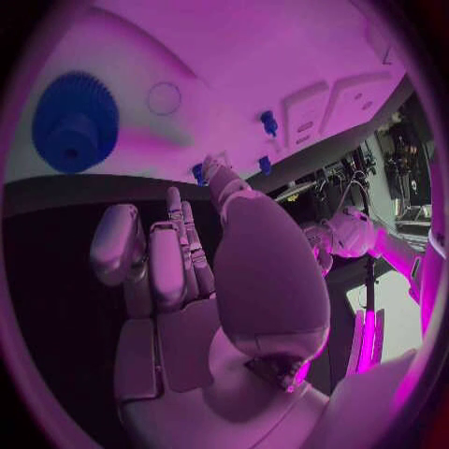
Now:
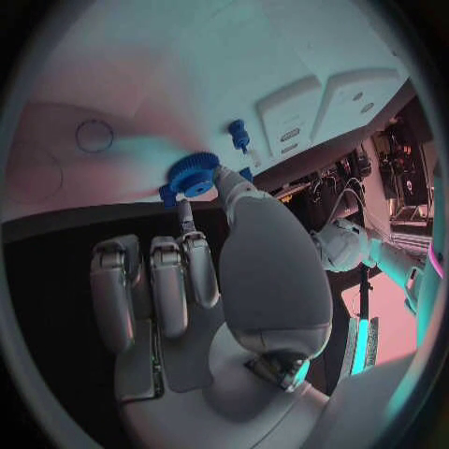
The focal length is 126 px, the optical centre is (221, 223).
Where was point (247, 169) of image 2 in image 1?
[265, 158]
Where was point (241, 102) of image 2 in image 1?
[274, 98]
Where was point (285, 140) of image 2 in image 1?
[301, 131]
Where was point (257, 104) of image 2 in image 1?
[283, 100]
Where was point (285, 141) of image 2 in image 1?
[301, 132]
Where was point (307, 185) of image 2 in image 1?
[313, 184]
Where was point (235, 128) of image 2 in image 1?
[266, 118]
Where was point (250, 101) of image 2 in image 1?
[278, 97]
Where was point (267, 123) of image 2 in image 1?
[289, 116]
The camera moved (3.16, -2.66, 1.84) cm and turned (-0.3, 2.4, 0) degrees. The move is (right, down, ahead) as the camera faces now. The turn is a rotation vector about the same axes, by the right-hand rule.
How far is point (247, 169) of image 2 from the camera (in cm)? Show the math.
In image 1: (265, 158)
Lens distortion: too large to triangulate
Depth by eye ≈ 19.5 cm
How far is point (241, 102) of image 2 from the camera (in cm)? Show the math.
In image 1: (274, 98)
Lens distortion: too large to triangulate
Depth by eye ≈ 7.3 cm
